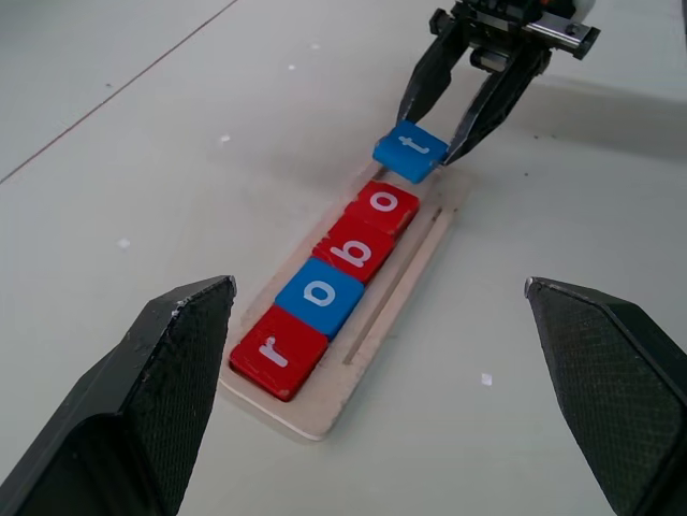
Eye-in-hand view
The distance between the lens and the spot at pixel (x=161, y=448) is 0.065 metres.
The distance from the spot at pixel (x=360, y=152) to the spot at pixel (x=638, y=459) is 0.231 metres.
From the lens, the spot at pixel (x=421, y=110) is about 0.241 metres away.
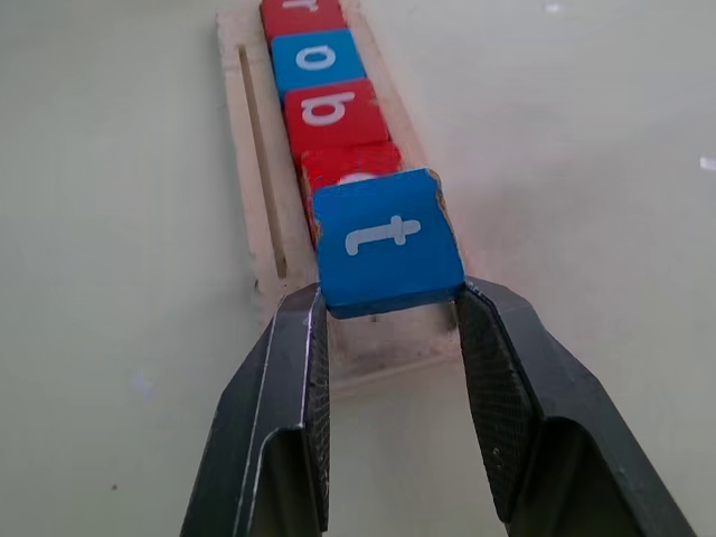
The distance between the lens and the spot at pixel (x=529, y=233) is 0.137 metres.
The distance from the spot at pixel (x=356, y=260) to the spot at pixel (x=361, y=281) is 0.005 metres.
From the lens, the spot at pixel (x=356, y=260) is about 0.097 metres away.
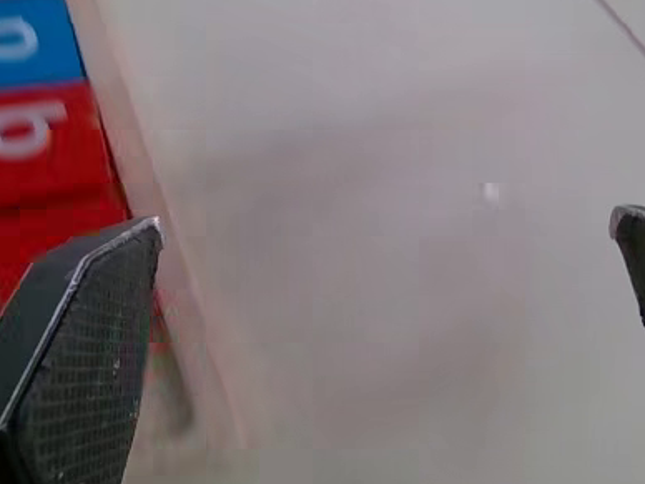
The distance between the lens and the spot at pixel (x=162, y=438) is 0.131 metres.
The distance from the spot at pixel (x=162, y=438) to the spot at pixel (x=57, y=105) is 0.082 metres.
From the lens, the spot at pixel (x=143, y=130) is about 0.166 metres away.
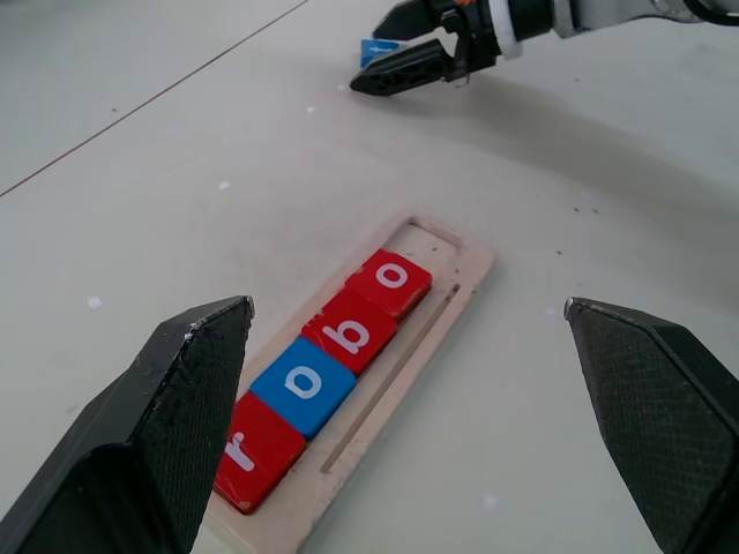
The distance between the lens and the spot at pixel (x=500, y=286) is 0.229 metres.
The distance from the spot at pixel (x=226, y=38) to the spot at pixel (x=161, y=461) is 0.393 metres.
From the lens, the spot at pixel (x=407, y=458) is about 0.174 metres away.
